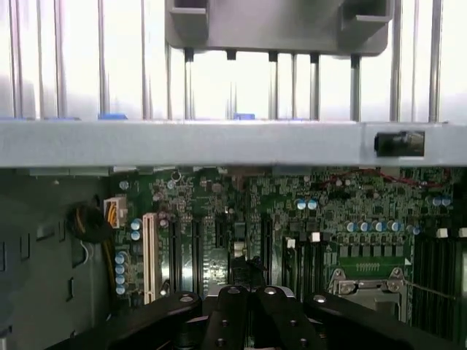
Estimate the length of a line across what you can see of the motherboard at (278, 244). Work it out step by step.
Physical span ≈ 27.3 cm
Edge pixels: (114, 243), (414, 245)
Span in pixels = sqrt((414 - 114)^2 + (245 - 243)^2) = 300 px
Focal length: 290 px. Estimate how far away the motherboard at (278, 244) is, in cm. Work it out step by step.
Depth = focal length * physical span / span in pixels = 290 * 27.3 / 300 = 26.4 cm
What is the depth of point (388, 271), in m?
0.265
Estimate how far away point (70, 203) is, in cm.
19.7
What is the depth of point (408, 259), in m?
0.264
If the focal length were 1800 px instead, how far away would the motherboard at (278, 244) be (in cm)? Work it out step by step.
Depth = focal length * physical span / span in pixels = 1800 * 27.3 / 300 = 163.8 cm
